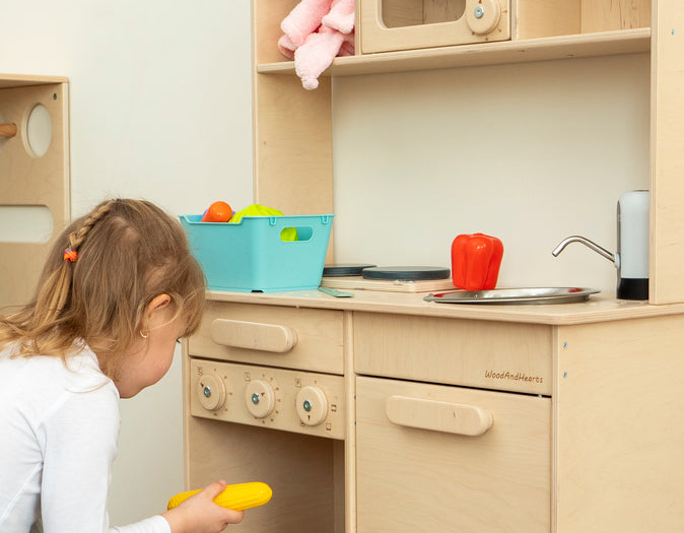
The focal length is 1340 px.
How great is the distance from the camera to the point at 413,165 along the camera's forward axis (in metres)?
2.60

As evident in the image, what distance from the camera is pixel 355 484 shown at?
2.17 meters

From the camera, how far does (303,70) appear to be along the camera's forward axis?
2454mm

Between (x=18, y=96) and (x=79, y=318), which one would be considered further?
(x=18, y=96)

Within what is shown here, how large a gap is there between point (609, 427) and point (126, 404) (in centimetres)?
162

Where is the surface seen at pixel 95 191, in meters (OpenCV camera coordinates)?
(-0.62, -0.19, 3.34)

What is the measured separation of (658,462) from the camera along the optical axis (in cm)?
205

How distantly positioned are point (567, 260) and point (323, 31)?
24.4 inches

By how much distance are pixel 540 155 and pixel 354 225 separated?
47cm

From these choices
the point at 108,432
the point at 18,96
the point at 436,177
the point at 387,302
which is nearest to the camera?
the point at 108,432

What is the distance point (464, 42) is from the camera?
223 centimetres

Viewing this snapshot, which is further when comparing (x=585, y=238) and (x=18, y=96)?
(x=18, y=96)

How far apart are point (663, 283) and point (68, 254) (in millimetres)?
879

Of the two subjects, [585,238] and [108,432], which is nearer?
[108,432]

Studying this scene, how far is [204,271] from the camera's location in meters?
2.36

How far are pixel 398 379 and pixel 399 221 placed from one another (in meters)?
0.58

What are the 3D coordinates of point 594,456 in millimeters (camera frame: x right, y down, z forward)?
(363, 274, 1933)

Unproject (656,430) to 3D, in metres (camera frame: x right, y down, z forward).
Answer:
(0.48, 0.25, 2.05)

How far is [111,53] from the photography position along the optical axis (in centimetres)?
328

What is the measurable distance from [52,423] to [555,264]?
1004mm

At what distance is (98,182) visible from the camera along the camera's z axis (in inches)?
131

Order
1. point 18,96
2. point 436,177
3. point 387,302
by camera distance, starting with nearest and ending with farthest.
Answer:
point 387,302
point 436,177
point 18,96

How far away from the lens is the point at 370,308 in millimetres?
2111
